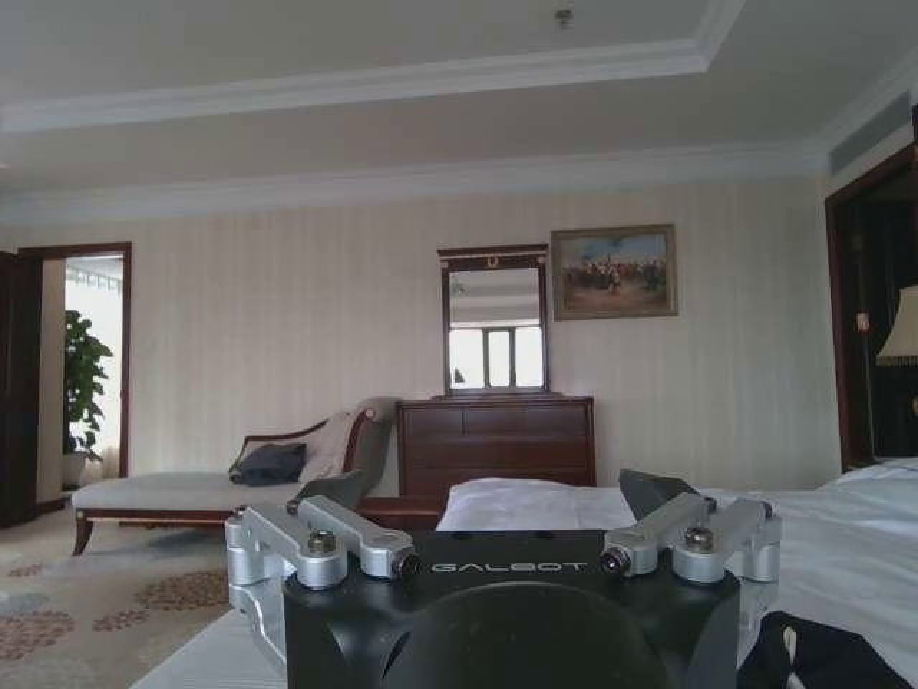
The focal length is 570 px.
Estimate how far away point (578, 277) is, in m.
3.789
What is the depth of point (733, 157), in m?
3.711
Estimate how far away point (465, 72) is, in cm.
292.9
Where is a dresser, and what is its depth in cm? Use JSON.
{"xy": [497, 444], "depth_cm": 331.4}
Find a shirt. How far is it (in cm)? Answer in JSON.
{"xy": [811, 653], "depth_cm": 56.5}
